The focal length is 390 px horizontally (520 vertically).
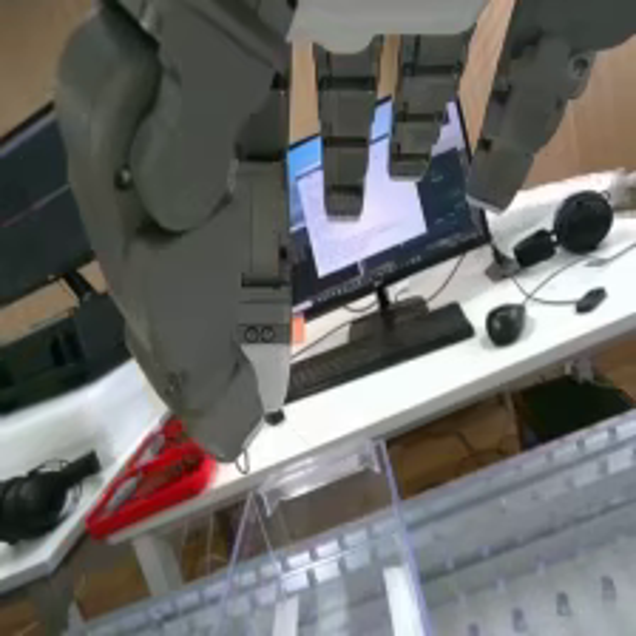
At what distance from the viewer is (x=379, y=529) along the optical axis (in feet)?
0.943

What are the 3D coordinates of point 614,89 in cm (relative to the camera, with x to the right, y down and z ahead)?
(182.7, -107.0, 241.2)

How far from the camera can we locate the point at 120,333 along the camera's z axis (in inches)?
41.13

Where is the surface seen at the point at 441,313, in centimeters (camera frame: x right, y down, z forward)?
(25.9, -0.5, 84.4)

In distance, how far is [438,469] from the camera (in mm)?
1622

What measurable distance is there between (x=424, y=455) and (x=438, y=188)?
1.097 meters

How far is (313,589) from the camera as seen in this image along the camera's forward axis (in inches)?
10.93

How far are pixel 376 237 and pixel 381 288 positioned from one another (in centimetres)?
9.5

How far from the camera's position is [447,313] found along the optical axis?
0.831 m

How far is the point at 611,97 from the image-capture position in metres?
2.420

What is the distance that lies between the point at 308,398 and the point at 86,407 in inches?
20.05

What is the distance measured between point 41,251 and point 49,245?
0.111 ft

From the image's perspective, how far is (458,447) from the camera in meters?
1.682

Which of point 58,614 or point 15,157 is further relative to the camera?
point 15,157

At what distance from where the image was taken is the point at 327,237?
966 mm

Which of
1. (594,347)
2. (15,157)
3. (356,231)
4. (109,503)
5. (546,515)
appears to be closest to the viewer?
(546,515)

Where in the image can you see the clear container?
(396, 515)

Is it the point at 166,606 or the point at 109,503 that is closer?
the point at 166,606
